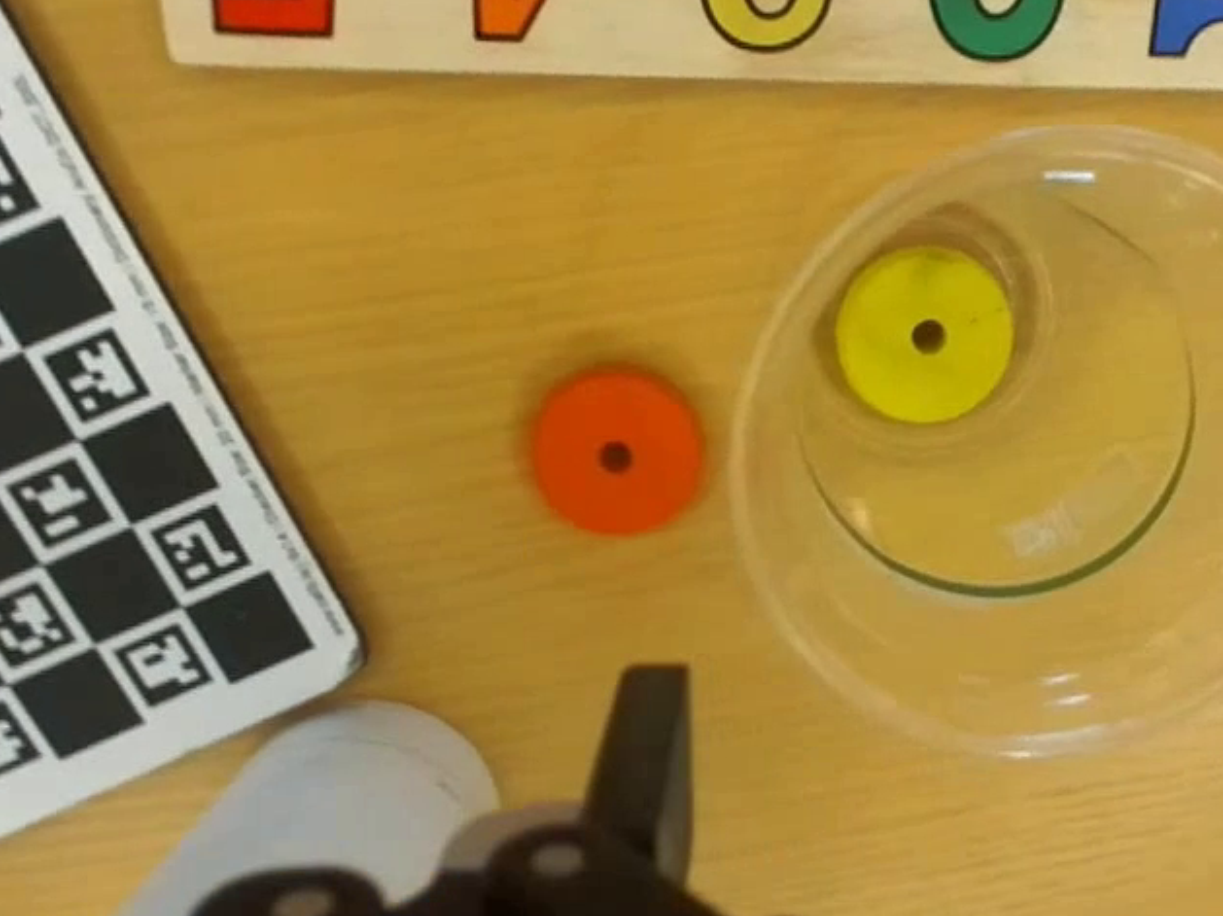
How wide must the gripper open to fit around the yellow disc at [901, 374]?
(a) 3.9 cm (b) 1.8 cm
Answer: a
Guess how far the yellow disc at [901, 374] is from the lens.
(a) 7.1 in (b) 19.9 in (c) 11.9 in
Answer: c
